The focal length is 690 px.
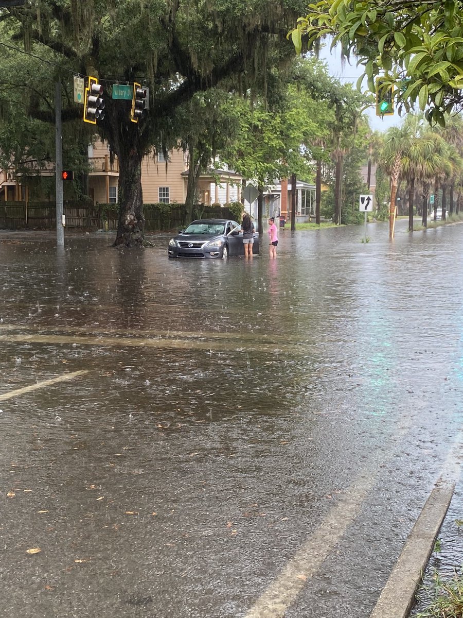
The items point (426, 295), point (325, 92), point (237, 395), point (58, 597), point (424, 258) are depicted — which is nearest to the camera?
point (58, 597)

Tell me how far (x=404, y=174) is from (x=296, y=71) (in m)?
19.2

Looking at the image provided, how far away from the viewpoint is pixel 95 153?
2110 inches

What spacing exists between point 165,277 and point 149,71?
986 centimetres

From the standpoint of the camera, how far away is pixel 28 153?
4356 cm

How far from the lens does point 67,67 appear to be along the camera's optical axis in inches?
1029

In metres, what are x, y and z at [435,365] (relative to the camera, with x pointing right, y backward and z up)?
(2.35, -7.93, -0.65)

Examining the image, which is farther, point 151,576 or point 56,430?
point 56,430

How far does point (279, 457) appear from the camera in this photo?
5.09 metres

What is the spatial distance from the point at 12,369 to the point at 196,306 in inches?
201

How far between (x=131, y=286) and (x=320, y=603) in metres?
13.1

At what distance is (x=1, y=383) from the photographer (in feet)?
23.9

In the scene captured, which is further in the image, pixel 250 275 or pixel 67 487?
pixel 250 275

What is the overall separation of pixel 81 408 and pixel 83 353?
2545 mm

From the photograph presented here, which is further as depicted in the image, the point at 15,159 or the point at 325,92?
the point at 15,159

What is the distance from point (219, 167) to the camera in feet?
138

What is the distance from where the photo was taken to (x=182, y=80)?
99.9 feet

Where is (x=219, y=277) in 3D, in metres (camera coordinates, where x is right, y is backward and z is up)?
(-0.31, -17.84, 0.80)

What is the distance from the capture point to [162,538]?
12.4 feet

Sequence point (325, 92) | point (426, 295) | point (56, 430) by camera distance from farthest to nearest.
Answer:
point (325, 92), point (426, 295), point (56, 430)

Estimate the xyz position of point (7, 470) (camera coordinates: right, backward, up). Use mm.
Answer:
(-1556, -4809, -1123)

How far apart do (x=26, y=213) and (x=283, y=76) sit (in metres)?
25.9

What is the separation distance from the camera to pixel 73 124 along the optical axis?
2988cm
